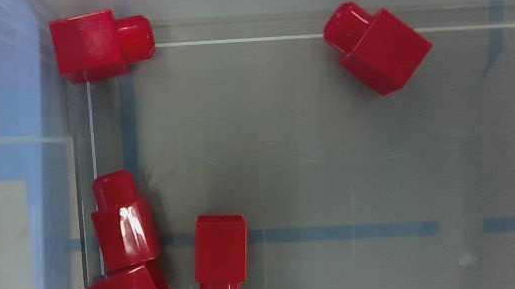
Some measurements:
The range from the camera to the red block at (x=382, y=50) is 27 centimetres.
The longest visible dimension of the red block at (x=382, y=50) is 6 centimetres.
